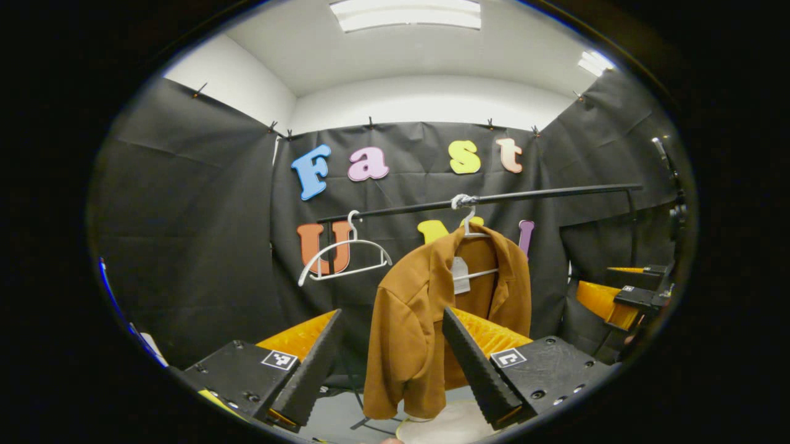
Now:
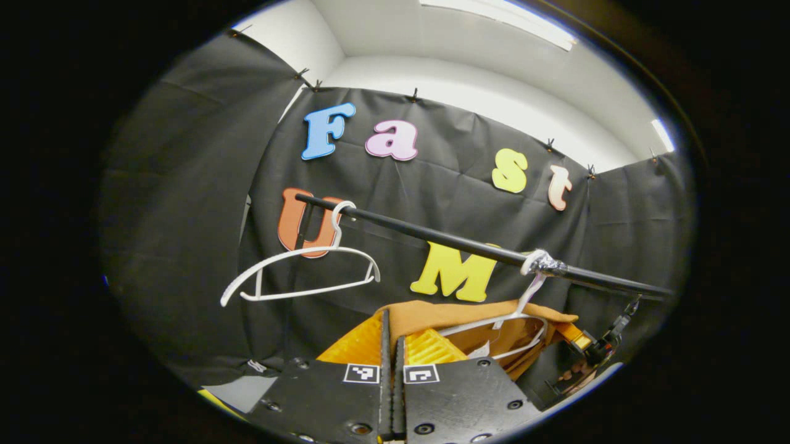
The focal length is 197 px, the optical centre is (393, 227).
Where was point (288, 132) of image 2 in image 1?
[283, 181]
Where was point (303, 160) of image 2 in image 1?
[304, 200]
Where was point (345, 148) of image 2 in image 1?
[334, 182]
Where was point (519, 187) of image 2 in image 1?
[476, 167]
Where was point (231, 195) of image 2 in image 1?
[256, 243]
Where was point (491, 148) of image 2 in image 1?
[443, 145]
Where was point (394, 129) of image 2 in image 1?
[365, 156]
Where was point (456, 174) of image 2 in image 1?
[423, 174]
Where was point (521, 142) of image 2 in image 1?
[465, 132]
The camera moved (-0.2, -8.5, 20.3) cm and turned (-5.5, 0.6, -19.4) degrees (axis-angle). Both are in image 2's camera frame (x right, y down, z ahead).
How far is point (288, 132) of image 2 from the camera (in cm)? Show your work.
Match in image 1: (283, 181)
Lens distortion: too large to triangulate
Depth ~ 71.5 cm
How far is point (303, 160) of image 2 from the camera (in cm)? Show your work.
Match in image 1: (304, 200)
Lens distortion: too large to triangulate
Depth ~ 73.1 cm
